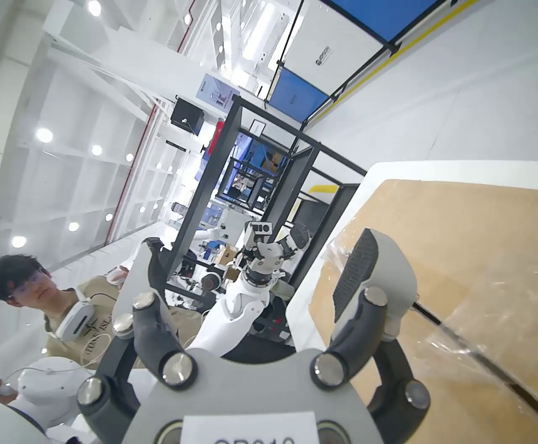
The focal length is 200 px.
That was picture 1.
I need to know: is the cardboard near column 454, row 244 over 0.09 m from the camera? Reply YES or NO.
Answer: YES
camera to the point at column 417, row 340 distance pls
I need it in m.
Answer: Approx. 0.15 m
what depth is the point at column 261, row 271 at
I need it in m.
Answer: Approx. 0.43 m
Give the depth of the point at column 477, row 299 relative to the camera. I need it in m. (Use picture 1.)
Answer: Approx. 0.12 m
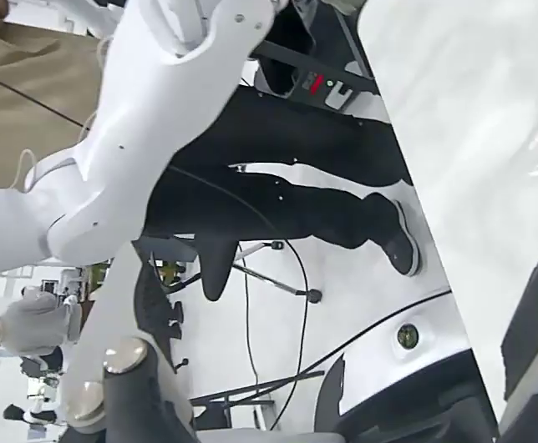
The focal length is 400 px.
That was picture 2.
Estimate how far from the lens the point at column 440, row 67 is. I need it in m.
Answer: Approx. 0.37 m
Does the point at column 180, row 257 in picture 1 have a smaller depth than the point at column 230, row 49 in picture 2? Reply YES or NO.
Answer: NO
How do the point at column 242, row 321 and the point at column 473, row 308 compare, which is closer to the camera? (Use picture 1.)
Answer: The point at column 473, row 308
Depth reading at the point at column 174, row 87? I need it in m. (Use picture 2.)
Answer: Approx. 0.37 m
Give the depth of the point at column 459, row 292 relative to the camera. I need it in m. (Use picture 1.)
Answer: Approx. 0.14 m
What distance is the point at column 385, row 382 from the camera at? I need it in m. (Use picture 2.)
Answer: Approx. 0.75 m
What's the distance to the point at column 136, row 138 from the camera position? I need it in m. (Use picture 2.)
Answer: Approx. 0.41 m
